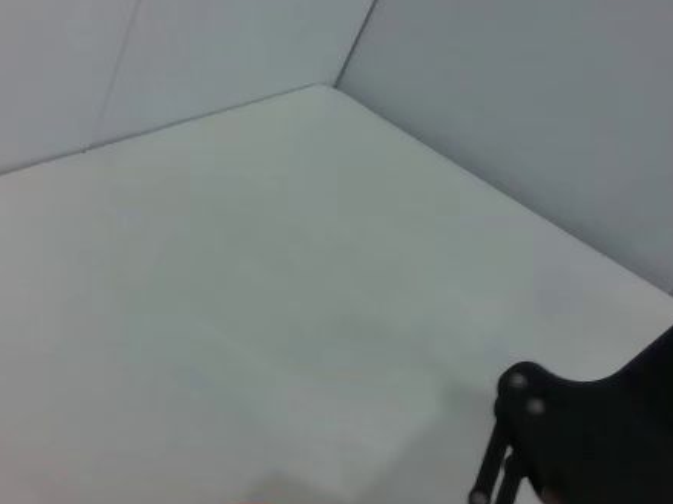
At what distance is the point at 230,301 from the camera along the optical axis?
0.568 meters

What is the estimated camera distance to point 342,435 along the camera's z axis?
0.513 meters

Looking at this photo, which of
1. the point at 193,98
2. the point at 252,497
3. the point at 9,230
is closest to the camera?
the point at 252,497

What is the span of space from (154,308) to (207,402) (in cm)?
7.3

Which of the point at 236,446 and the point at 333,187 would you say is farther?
the point at 333,187

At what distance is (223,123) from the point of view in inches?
30.10

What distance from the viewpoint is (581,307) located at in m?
0.786

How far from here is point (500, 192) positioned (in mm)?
920

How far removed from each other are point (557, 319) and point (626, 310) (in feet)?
0.338

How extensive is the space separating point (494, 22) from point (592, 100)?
0.370 feet

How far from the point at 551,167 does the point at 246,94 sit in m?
0.302

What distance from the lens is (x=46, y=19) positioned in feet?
1.672

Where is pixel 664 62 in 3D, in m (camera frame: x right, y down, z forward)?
(0.277, -0.160, 0.826)

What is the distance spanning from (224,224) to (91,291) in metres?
0.143

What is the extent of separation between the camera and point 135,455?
432 mm

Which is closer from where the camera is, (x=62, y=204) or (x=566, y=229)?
(x=62, y=204)

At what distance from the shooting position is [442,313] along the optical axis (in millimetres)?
672

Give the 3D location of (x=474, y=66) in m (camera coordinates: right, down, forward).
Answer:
(0.128, -0.173, 0.894)

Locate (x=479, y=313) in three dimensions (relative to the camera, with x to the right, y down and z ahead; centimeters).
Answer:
(10.5, 4.6, 69.7)

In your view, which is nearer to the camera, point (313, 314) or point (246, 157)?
point (313, 314)

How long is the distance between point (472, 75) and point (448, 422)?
42.9cm

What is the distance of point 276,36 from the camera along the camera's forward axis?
772 millimetres

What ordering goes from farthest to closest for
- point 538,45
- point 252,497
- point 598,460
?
point 538,45
point 252,497
point 598,460
